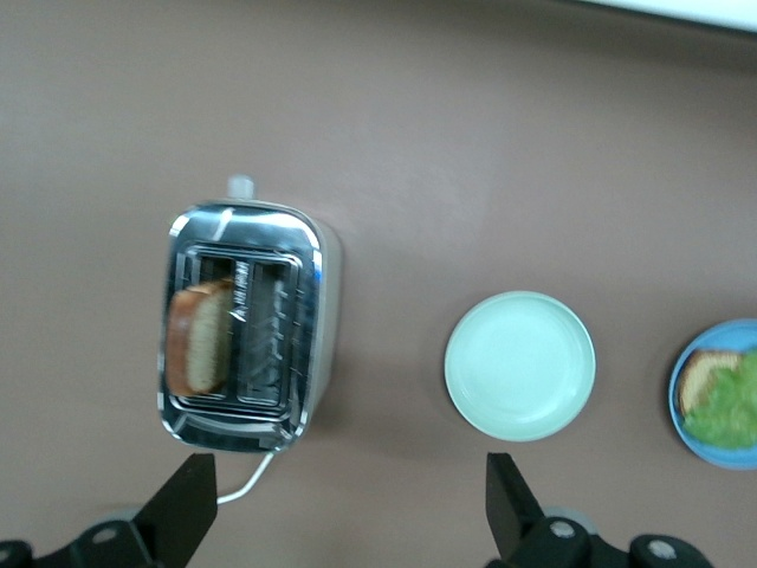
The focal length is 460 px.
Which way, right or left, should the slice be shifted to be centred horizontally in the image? Right
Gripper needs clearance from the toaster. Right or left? Right
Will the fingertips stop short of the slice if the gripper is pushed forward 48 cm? Nope
